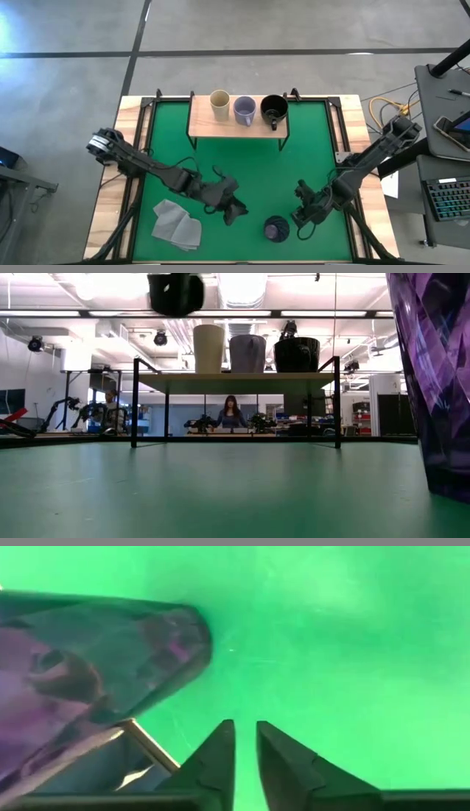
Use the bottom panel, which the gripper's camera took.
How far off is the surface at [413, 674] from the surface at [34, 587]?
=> 0.367 metres
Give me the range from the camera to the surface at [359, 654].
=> 0.168 metres
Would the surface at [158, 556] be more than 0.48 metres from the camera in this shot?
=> No
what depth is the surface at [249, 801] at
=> 0.241 metres
